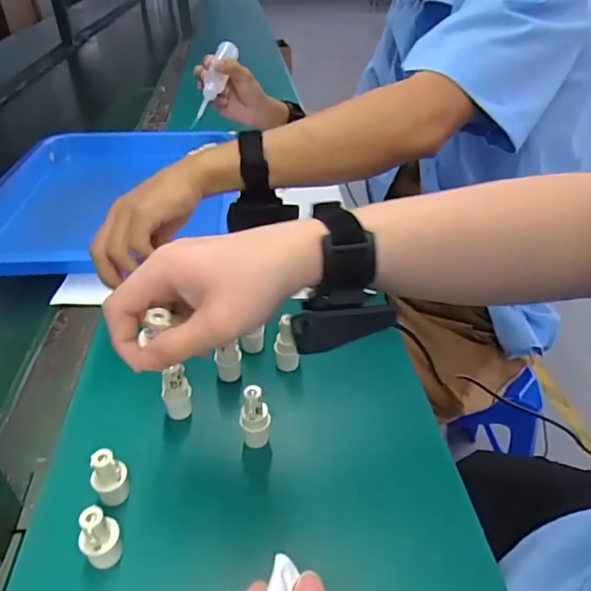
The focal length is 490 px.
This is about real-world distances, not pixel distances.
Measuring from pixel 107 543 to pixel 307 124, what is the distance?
358mm

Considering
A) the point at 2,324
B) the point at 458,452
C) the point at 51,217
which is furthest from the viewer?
the point at 458,452

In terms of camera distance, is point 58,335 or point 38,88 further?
point 38,88

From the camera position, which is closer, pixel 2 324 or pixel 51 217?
pixel 2 324

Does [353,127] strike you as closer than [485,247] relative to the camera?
No

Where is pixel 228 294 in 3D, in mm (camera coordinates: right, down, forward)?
(-38, 0, 280)

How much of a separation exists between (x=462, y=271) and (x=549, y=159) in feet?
1.338

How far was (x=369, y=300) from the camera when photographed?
1.082 feet

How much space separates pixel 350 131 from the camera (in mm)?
446

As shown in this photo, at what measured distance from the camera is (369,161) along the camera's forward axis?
1.519 feet

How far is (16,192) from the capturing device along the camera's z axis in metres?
0.776

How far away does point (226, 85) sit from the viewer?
2.443 feet

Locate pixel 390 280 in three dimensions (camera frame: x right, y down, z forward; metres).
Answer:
(0.062, -0.009, 0.326)

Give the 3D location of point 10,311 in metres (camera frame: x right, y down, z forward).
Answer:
(-0.362, 0.021, 0.614)

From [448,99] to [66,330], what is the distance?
1.416 feet

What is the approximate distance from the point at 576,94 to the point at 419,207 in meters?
0.425

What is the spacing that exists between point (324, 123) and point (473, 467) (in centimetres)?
39.4

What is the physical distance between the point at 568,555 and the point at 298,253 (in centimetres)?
34.1

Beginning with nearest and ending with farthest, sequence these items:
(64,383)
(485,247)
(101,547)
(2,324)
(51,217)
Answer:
(101,547) → (485,247) → (64,383) → (2,324) → (51,217)

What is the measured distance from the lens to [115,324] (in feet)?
0.986

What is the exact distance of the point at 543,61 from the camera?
512 millimetres

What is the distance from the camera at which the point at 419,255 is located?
0.321 meters

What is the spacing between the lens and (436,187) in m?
0.688
